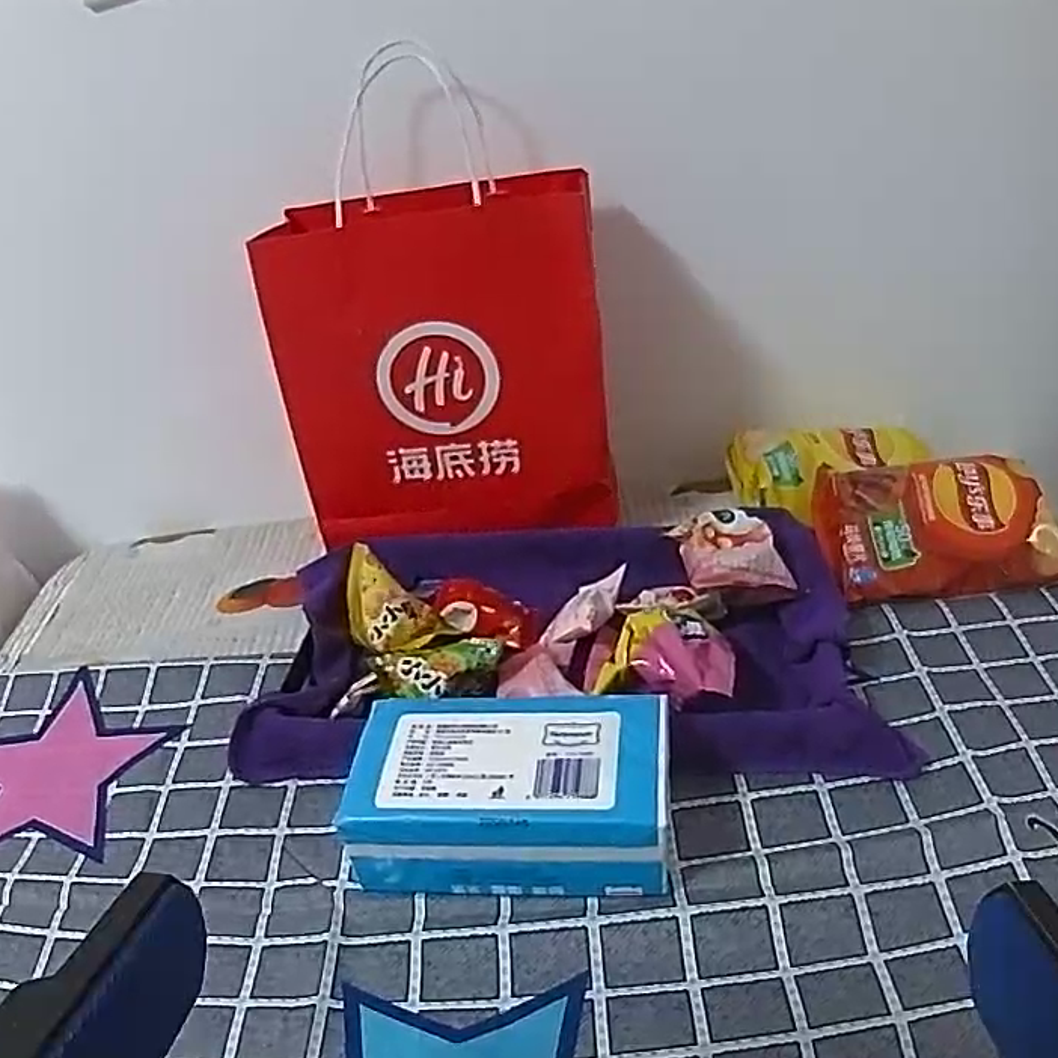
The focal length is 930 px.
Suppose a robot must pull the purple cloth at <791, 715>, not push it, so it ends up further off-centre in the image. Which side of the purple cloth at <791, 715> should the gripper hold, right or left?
right
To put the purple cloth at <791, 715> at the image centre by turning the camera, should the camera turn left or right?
right
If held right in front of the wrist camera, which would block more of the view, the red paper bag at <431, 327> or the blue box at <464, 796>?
the red paper bag
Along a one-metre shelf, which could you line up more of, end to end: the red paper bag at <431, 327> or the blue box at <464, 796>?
the blue box
